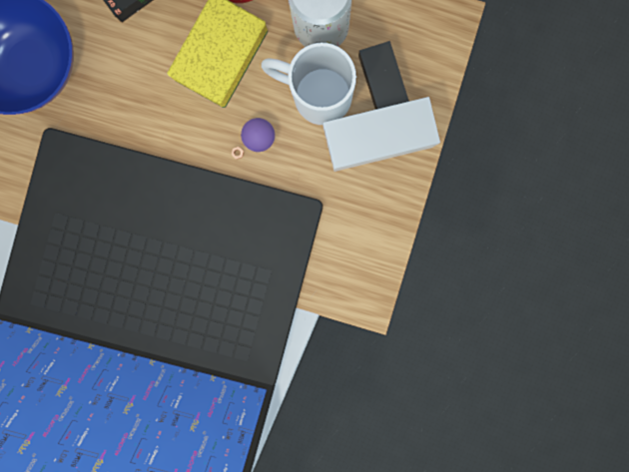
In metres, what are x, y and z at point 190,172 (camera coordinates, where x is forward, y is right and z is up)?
(0.753, -0.146, 0.076)

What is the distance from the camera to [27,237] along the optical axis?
761 millimetres

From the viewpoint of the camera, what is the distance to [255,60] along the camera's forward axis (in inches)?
29.84

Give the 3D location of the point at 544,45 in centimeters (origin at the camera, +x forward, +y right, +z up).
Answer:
(153.2, 57.0, 47.2)

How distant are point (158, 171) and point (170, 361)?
0.225 m

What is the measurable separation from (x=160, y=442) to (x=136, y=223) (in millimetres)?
250

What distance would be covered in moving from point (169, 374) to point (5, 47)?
1.417ft

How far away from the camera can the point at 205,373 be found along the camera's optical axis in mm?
755

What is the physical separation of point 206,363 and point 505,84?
43.84 inches

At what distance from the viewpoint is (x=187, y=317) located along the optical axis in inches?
29.90

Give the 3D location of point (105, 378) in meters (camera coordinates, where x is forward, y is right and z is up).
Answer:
(0.719, -0.231, -0.158)

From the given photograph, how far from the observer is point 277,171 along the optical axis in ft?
2.503

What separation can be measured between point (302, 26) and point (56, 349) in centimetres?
45.4

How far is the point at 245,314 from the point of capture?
29.87 inches

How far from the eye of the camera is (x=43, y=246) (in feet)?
2.497

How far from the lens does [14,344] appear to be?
0.732 metres

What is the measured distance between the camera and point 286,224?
753 mm

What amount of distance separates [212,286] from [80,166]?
0.210 metres
